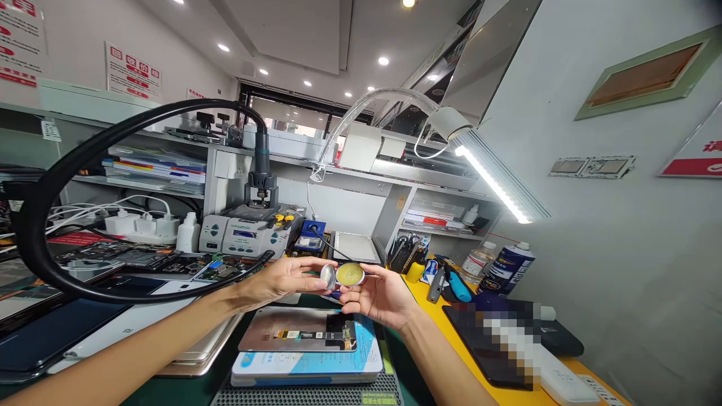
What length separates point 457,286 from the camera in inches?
19.20

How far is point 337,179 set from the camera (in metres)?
0.653

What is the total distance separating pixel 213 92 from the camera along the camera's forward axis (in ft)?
9.436

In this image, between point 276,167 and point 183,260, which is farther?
point 276,167

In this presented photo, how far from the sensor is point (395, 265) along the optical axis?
1.746 ft

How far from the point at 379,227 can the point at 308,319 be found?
1.481ft

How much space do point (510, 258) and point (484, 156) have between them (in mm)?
427

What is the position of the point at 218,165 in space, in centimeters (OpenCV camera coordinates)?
(-34.7, -12.3, 44.8)

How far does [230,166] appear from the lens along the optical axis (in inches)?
17.81

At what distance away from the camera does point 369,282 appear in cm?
32.5

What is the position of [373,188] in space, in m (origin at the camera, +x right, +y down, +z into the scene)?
(0.058, -0.074, 0.681)

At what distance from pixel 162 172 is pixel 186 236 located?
21.5 cm

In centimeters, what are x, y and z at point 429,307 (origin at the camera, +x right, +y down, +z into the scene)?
(16.6, 32.2, 42.1)

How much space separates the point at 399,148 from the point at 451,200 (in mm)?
331

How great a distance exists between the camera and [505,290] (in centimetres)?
46.8

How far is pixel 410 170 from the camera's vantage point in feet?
1.603

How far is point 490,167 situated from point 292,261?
32.0 centimetres

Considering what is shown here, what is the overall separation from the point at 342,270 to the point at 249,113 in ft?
1.391

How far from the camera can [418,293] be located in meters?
0.460

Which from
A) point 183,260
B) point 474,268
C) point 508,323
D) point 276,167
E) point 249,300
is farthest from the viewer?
point 276,167

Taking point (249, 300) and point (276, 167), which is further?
point (276, 167)

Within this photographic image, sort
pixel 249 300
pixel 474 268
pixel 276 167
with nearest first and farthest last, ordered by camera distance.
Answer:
pixel 249 300 < pixel 474 268 < pixel 276 167
